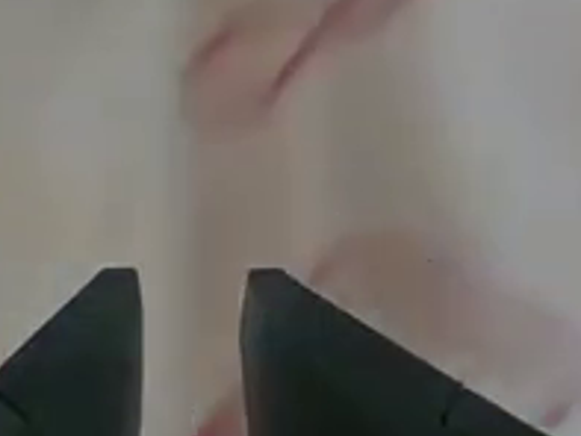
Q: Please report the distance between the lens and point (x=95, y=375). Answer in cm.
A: approximately 7.7 cm
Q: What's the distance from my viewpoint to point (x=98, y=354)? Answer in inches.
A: approximately 3.2 in
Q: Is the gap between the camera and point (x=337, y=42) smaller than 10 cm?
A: no
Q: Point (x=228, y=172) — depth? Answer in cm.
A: approximately 29.7 cm
